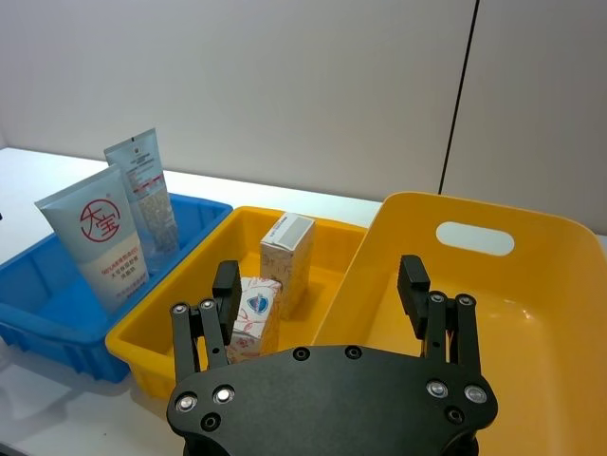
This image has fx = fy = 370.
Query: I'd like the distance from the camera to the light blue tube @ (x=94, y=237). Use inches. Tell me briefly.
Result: About 13.3 in from the camera.
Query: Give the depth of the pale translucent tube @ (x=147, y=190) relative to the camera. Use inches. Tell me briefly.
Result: Around 15.7 in.
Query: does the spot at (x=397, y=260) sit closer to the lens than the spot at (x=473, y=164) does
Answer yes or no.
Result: Yes
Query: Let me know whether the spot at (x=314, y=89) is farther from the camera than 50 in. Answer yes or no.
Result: No
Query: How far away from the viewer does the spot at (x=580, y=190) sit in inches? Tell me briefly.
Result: Maybe 20.4 in.
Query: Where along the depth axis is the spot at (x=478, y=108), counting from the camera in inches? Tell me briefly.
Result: 20.1 in from the camera.
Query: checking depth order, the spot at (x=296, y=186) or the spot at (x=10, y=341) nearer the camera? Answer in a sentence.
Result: Pretty sure it's the spot at (x=10, y=341).
